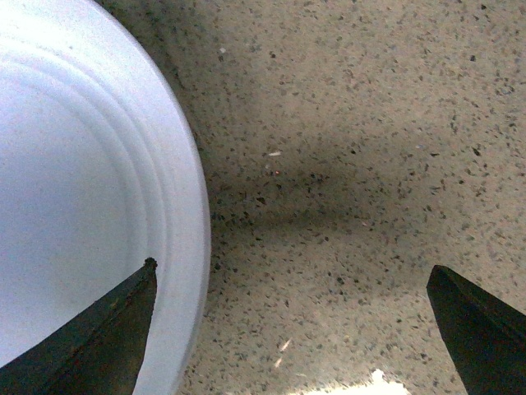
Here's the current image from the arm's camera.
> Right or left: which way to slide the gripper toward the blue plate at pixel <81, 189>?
left
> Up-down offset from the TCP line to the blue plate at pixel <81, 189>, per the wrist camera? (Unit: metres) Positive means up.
0.007
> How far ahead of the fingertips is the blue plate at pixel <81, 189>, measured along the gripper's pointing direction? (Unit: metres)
0.042
